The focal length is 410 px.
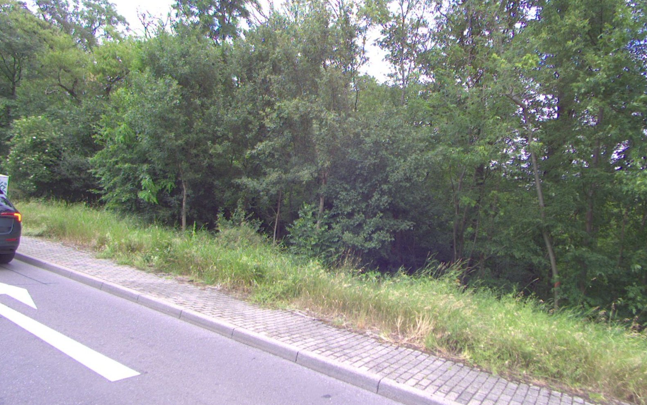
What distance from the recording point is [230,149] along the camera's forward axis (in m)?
14.5

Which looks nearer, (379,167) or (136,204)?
(379,167)

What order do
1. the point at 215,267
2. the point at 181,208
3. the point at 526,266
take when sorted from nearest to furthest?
the point at 215,267 < the point at 526,266 < the point at 181,208

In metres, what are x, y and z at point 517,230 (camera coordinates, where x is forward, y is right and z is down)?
(11.29, 5.57, 0.78)

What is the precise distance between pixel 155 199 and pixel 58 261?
23.9 ft

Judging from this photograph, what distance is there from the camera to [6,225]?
287 inches

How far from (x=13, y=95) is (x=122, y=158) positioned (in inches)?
481

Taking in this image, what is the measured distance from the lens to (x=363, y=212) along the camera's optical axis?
12.1 metres

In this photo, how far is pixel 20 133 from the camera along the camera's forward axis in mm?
20886

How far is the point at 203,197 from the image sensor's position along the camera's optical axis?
17.2 metres

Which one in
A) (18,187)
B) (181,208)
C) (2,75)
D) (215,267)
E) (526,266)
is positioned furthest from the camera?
(2,75)

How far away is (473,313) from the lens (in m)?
5.85

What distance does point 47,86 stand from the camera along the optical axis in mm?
24193

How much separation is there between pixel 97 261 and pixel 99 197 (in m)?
14.7

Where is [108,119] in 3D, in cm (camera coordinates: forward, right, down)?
(2088, -1047, -388)

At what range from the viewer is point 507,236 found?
1130cm

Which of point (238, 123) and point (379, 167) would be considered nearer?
point (379, 167)

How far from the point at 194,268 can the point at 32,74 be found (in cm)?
2202

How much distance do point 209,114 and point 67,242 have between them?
635cm

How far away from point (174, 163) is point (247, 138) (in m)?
2.96

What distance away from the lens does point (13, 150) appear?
19.4 meters

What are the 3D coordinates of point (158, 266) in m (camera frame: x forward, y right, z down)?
(8.26, -3.28, 1.24)

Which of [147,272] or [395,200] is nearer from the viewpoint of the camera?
[147,272]
